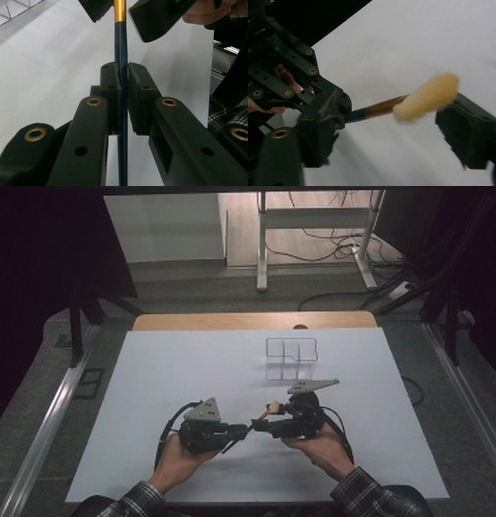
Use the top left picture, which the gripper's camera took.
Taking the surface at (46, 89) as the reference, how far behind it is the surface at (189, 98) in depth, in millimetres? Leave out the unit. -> 47
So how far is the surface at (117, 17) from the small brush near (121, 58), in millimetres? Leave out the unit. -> 25
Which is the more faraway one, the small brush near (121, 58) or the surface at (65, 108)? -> surface at (65, 108)
